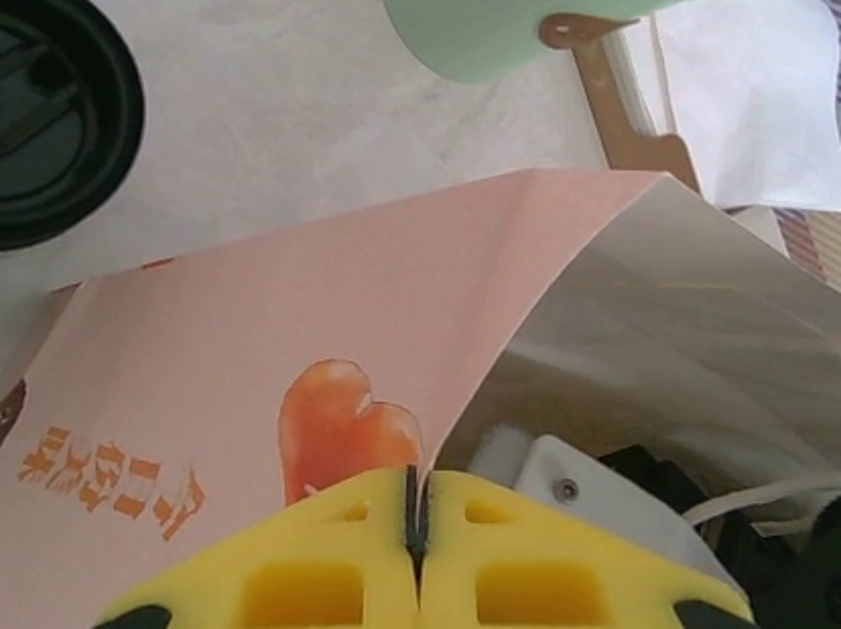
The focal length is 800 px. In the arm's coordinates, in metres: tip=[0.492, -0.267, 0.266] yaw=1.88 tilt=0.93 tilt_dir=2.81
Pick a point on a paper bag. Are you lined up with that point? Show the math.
Paper bag: pixel (204, 388)
Spot straight below the gripper: (198, 481)
Error right in the image: about 0.006 m
Error up in the image: about 0.017 m
Image right, in the arm's axes = (cos(yaw), sin(yaw)) = (cos(1.88), sin(1.88)) = (-0.304, 0.953)
Image up, in the arm's axes = (-sin(yaw), cos(yaw)) = (-0.953, -0.304)
Move = error right * image right + error up * image up = 0.006 * (-0.304, 0.953) + 0.017 * (-0.953, -0.304) = (-0.018, 0.001) m
New position = tip + move = (0.492, -0.267) + (-0.018, 0.001) = (0.474, -0.266) m
Distance to move = sqrt((-0.018)^2 + 0.001^2) = 0.018 m
Lined up (within 0.02 m)? 0.018 < 0.02, so yes
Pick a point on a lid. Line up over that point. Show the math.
Lid: pixel (45, 130)
Spot straight below the gripper: (198, 481)
Error right in the image: about 0.002 m
Error up in the image: about 0.108 m
Image right, in the arm's axes = (cos(yaw), sin(yaw)) = (cos(1.88), sin(1.88)) = (-0.304, 0.953)
Image up, in the arm's axes = (-sin(yaw), cos(yaw)) = (-0.953, -0.304)
Move = error right * image right + error up * image up = 0.002 * (-0.304, 0.953) + 0.108 * (-0.953, -0.304) = (-0.104, -0.031) m
New position = tip + move = (0.492, -0.267) + (-0.104, -0.031) = (0.388, -0.298) m
Distance to move = sqrt((-0.104)^2 + (-0.031)^2) = 0.109 m
Lined up to begin with (within 0.02 m)? 0.109 >= 0.02, so no
